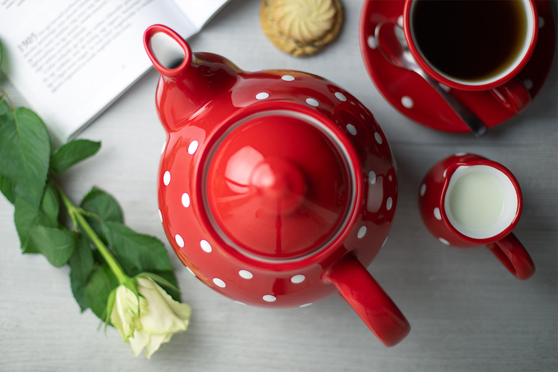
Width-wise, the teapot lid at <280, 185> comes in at 8 cm.
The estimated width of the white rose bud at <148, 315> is 5 cm.
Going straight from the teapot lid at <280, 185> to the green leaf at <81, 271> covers 23 cm.
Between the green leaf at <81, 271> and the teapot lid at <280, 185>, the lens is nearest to the teapot lid.
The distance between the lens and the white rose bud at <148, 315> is 38 cm.
